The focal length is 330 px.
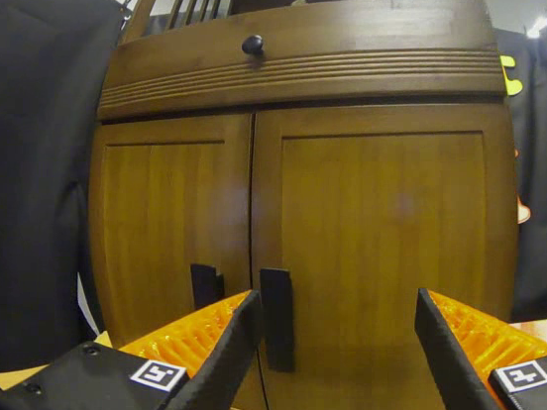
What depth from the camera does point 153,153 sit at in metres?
0.382

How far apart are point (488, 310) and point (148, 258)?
396 mm

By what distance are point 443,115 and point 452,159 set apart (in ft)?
0.170

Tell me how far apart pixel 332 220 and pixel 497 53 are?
27.3 centimetres

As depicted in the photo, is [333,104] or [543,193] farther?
[543,193]

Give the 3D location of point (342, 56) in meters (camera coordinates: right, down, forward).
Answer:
(0.069, -0.180, 0.299)

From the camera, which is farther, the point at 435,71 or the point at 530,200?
the point at 530,200

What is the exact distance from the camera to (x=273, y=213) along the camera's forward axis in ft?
1.074

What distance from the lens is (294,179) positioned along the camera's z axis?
0.319 metres

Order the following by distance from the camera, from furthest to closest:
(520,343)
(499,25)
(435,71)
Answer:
(499,25) → (435,71) → (520,343)

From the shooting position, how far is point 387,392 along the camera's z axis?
0.292 metres

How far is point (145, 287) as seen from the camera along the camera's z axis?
0.392 meters

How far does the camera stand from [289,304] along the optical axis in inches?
11.85

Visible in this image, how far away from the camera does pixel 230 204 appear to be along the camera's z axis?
34.4 cm

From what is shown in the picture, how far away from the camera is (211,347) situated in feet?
0.354

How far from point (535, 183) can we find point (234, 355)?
118.0cm

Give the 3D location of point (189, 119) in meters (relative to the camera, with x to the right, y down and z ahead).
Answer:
(-0.105, -0.113, 0.363)

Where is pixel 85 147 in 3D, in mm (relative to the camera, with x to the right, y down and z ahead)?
(-750, -216, 1072)

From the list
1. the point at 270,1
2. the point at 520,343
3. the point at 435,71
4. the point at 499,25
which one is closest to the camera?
the point at 520,343

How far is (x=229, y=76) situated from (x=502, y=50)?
4.318 ft

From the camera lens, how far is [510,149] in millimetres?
236

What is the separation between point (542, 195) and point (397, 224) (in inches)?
38.03

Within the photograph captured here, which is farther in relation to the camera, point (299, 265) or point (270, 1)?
point (270, 1)
